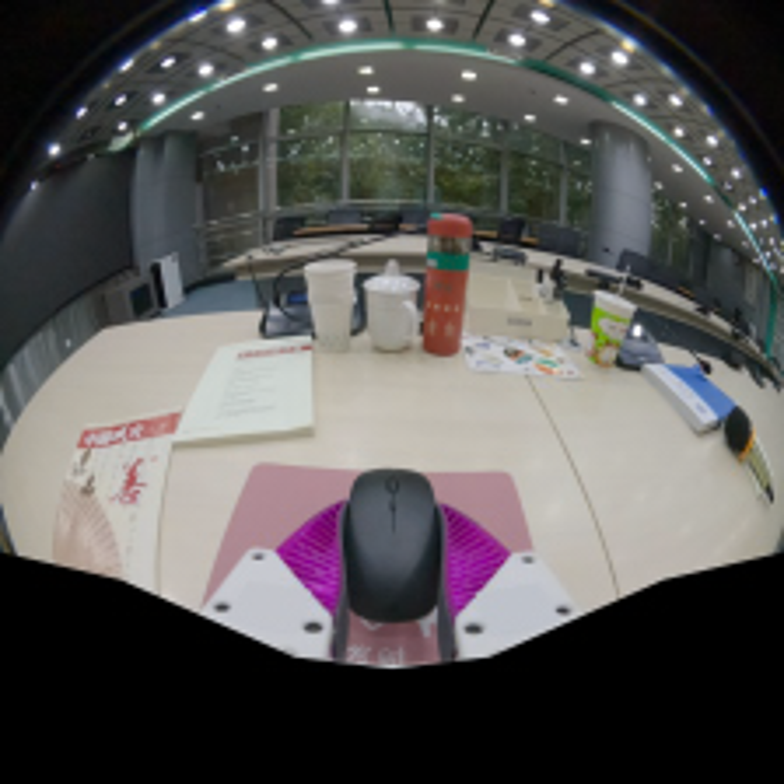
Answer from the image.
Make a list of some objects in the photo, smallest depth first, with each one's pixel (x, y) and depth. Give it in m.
- pink mouse pad: [274, 502]; 0.252 m
- white paper document: [257, 386]; 0.392 m
- red bottle: [449, 236]; 0.398 m
- white paper cup: [610, 316]; 0.418 m
- white lidded mug: [390, 299]; 0.442 m
- white paper cup: [330, 320]; 0.473 m
- colorful sticker sheet: [498, 355]; 0.503 m
- beige box: [498, 302]; 0.574 m

